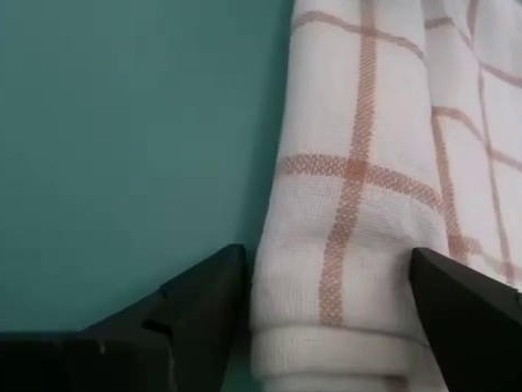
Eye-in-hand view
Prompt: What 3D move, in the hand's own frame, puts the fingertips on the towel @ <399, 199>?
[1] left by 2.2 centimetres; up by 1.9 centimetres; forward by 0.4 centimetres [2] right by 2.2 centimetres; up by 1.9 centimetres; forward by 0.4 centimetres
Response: [2]

